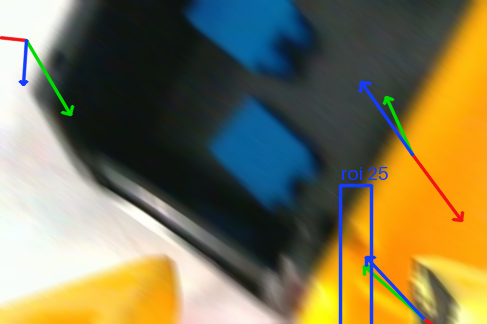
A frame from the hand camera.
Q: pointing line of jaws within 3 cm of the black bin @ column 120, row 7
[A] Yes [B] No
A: B
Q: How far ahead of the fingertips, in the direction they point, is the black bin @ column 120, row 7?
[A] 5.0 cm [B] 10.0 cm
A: B
